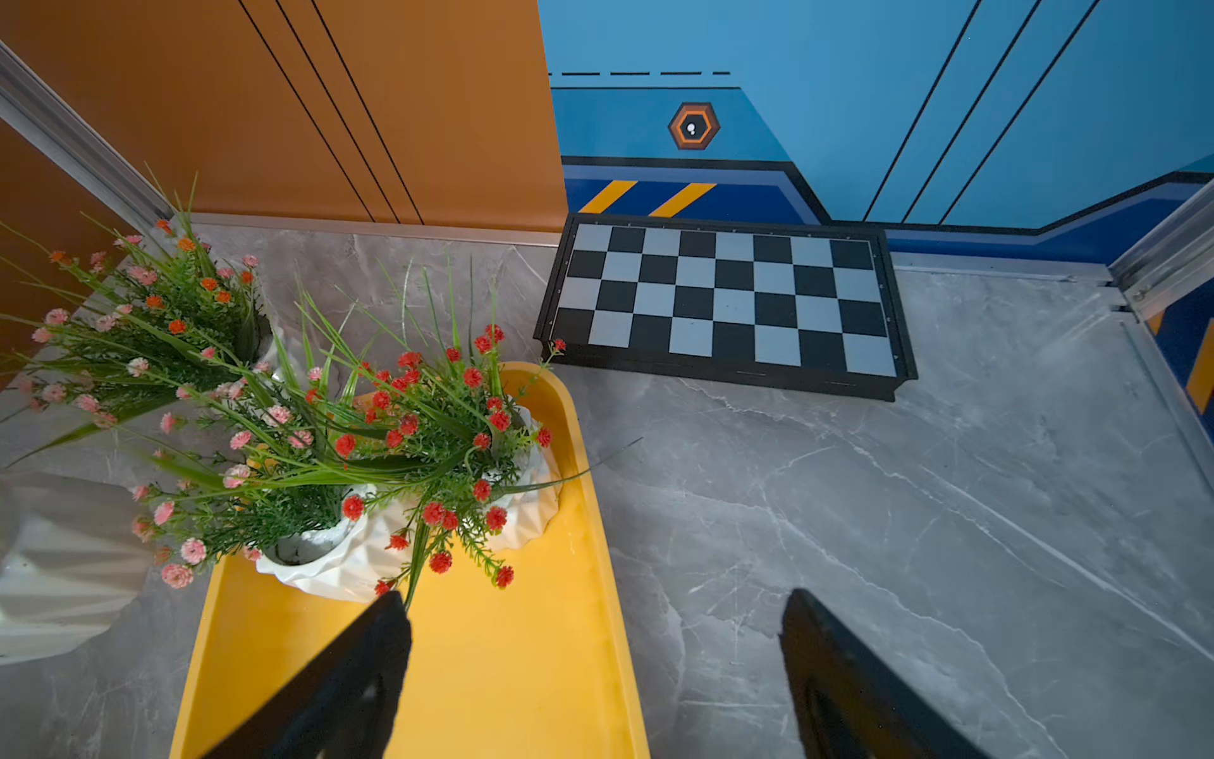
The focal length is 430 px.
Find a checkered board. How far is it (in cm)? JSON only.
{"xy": [752, 304], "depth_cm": 38.4}
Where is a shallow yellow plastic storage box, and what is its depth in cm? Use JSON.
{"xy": [520, 684], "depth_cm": 28.4}
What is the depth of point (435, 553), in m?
0.219
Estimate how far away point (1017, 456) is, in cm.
33.6
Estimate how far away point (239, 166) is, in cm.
53.5
